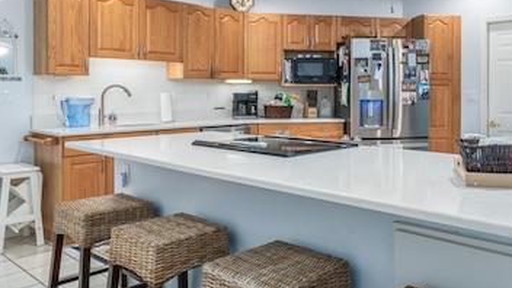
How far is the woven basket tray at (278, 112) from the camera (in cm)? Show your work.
Endpoints: (263, 111), (292, 111)
True span ≈ 35.2 cm
Span in the image = 292 - 263 = 29 px
Focal length ≈ 470 px
Distance = focal length * true span / span in the image = 470 * 35.2 / 29 = 570.5 cm
